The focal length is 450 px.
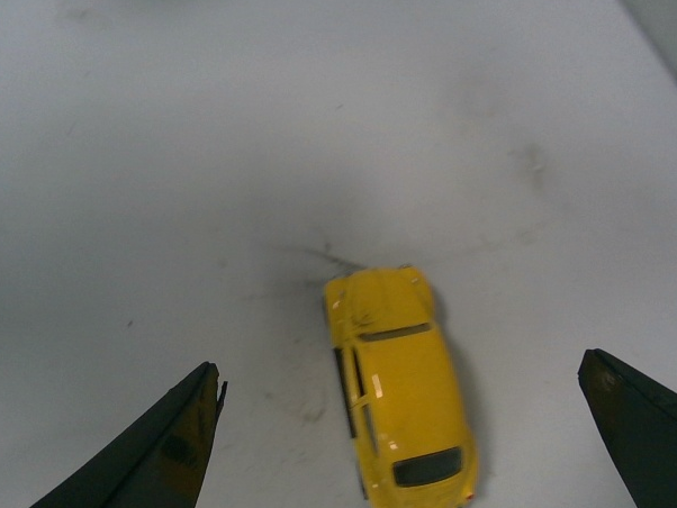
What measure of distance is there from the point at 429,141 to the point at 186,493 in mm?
228

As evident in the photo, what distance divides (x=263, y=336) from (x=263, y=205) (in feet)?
0.235

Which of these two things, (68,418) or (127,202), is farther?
(127,202)

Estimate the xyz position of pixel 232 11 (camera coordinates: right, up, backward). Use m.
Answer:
(-0.072, 0.165, -0.307)

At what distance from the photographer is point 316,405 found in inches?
7.67

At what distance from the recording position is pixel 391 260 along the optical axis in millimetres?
228

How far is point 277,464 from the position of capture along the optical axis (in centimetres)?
18.3

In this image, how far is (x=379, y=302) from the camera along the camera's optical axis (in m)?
0.188

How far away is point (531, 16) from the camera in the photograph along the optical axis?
32.3cm

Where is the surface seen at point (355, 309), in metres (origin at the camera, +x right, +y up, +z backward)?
(0.007, -0.023, -0.186)

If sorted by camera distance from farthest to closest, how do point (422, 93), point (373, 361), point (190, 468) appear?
point (422, 93) > point (373, 361) > point (190, 468)

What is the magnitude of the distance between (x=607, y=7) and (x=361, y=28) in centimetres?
18.8

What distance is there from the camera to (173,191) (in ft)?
0.784

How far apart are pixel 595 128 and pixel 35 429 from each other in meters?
0.337

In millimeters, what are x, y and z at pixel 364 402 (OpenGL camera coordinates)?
(10, -56, -167)

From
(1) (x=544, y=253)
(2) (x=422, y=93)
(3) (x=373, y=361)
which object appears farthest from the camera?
(2) (x=422, y=93)

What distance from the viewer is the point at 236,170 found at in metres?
0.248

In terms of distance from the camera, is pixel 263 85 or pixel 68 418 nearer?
pixel 68 418

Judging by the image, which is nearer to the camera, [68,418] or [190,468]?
[190,468]

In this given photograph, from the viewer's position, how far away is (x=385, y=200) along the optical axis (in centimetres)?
24.4

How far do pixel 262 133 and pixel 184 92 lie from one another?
2.23 inches

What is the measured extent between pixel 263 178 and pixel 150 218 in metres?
0.062

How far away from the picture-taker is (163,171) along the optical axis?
0.245m
